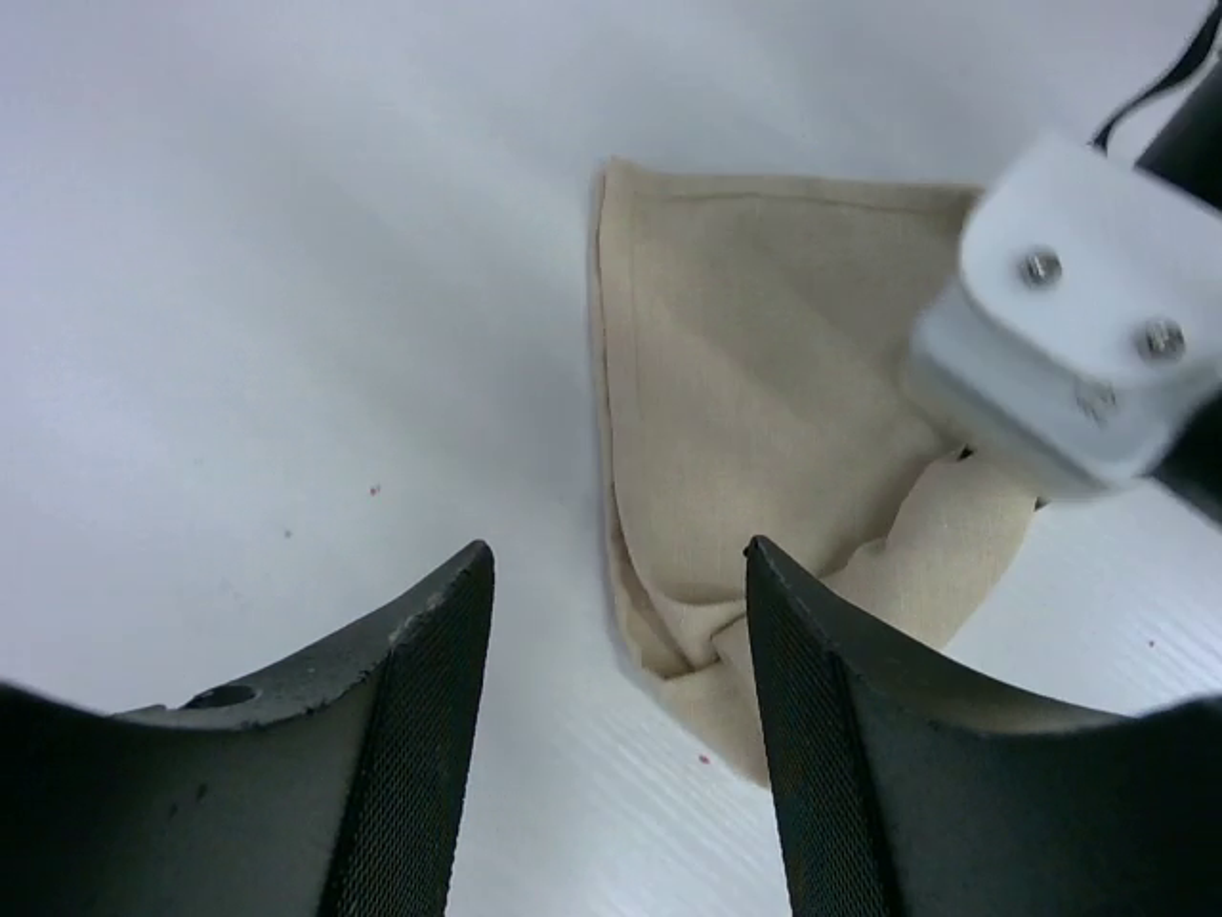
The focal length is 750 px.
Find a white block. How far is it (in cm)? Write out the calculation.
Location: (1070, 316)
Edges: (1011, 466), (1158, 180)
Size in the image = √((1158 − 1011)² + (466 − 180)²) = 322 px
Actual size ≈ 4.8 cm
Distance = focal length × actual size ÷ size in the image = 750 × 4.8 ÷ 322 = 11.2 cm
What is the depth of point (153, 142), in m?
0.247
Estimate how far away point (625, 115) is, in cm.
28.2
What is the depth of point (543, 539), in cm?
24.7
